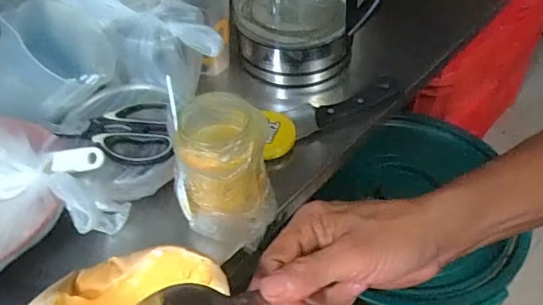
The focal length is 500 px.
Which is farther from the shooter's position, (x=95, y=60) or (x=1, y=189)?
(x=95, y=60)

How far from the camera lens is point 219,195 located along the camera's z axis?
0.476m

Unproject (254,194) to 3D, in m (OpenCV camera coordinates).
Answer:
(-0.017, 0.042, 0.504)

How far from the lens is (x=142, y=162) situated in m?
0.503

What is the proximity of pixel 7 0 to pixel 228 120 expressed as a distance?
327 mm

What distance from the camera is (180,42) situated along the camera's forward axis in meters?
0.541

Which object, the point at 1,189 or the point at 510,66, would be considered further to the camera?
the point at 510,66

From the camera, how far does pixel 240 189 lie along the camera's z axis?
493mm

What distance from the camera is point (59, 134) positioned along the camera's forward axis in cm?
52.9

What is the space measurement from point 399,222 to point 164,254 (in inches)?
5.91

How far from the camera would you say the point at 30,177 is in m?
0.474

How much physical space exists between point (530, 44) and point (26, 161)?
1529 millimetres

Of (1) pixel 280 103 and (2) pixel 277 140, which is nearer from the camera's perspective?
(2) pixel 277 140

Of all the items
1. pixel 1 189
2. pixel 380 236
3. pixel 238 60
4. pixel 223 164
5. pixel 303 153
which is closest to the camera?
pixel 380 236

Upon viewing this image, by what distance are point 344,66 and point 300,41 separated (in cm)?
7.9

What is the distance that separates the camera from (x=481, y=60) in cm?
142.1

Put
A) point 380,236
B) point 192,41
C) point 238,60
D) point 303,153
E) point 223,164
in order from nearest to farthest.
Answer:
point 380,236 < point 223,164 < point 192,41 < point 303,153 < point 238,60

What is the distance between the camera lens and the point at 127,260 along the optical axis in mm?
335

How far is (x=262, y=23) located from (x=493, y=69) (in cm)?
108.4

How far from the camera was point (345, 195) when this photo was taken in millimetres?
615

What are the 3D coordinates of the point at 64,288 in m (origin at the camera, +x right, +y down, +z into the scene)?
(-0.133, 0.087, 0.321)

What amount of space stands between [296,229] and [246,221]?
0.170m

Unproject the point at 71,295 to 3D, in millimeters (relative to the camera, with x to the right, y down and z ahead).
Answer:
(-129, 92, 322)
